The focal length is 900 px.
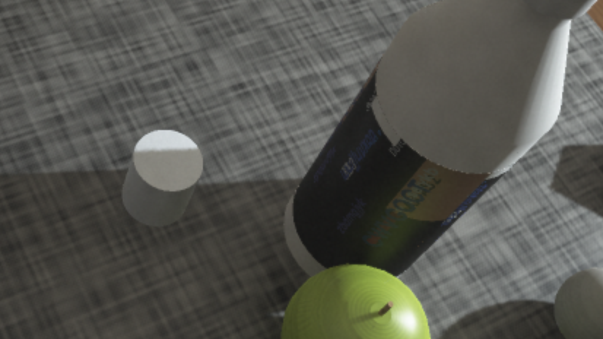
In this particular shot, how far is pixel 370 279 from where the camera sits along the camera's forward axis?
38.9cm

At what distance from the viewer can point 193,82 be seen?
48.3 centimetres

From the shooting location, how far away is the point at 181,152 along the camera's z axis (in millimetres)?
415

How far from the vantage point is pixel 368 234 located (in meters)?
0.398

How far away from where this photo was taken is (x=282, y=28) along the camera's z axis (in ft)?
1.714

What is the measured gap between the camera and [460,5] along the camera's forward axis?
0.328m
